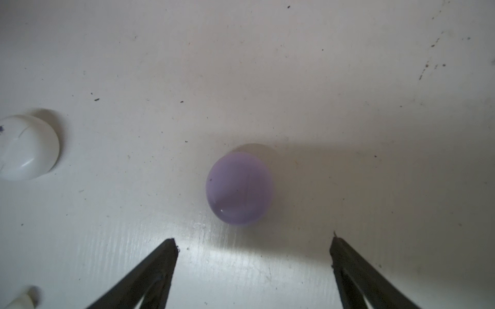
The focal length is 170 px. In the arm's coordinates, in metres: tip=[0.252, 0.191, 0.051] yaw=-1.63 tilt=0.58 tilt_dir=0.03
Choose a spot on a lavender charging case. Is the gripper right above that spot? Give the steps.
Lavender charging case: pixel (240, 187)
Going straight down, the gripper lands at: (254, 224)
Offset right in the image: about -0.012 m
Offset up in the image: about 0.027 m
Image right, in the arm's axes = (cos(yaw), sin(yaw)) = (cos(-1.63), sin(-1.63)) = (-0.059, -0.998)
Image up, in the arm's axes = (-sin(yaw), cos(yaw)) = (0.998, -0.059)
Move = offset right * image right + offset up * image up = -0.012 * (-0.059, -0.998) + 0.027 * (0.998, -0.059) = (0.028, 0.010) m
Target = tip + move = (0.252, 0.191) + (0.028, 0.010) = (0.280, 0.201) m
Distance to move = sqrt(0.028^2 + 0.010^2) = 0.030 m
Lined up (within 0.02 m)? 0.030 >= 0.02, so no
